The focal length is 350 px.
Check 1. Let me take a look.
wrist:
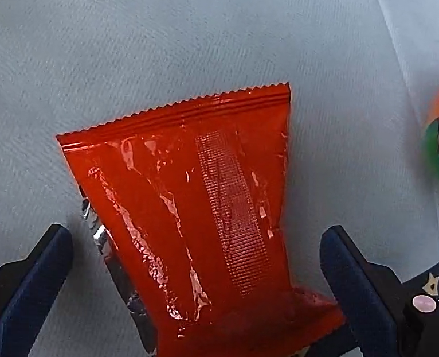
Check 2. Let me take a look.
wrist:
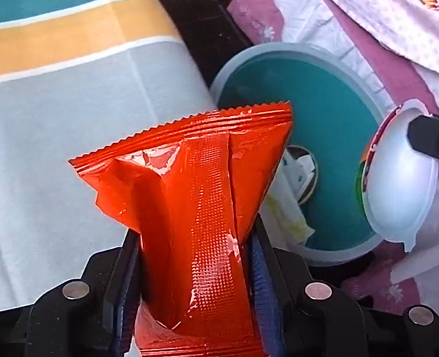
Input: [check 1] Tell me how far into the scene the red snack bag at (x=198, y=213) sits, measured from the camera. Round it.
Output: The red snack bag at (x=198, y=213) sits about 4 inches away.
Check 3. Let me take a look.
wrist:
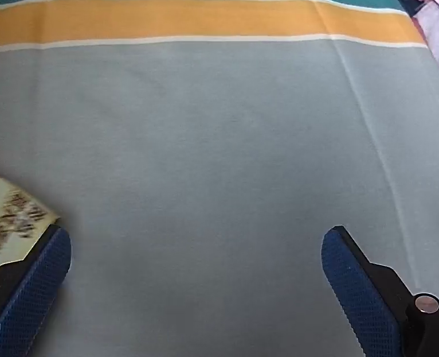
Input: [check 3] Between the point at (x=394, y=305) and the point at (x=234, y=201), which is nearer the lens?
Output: The nearer one is the point at (x=394, y=305).
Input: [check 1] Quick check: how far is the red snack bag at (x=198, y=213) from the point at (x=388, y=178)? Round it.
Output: Approximately 4 inches.
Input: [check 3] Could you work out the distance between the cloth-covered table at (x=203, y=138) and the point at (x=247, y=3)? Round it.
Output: Around 6 inches, point to point.
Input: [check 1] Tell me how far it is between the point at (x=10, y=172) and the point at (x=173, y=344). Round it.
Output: Around 3 inches.
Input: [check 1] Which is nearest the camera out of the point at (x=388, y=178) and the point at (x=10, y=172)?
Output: The point at (x=10, y=172) sits closer.
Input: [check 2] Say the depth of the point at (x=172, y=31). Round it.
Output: Roughly 10 inches from the viewpoint.
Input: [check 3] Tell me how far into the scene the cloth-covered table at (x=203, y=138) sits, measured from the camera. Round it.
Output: It's roughly 9 inches from the lens.
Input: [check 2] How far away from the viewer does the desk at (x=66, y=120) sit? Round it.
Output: That's 8 inches.
